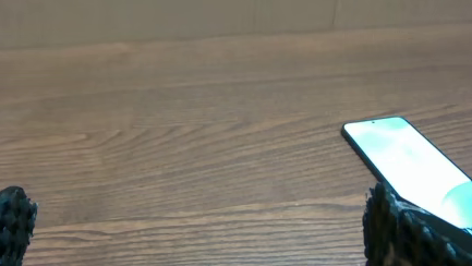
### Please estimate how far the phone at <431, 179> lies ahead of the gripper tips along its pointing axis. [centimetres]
17.3

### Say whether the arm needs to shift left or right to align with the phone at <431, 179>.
right

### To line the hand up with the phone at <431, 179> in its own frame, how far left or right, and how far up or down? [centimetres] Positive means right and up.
20.4, -14.5

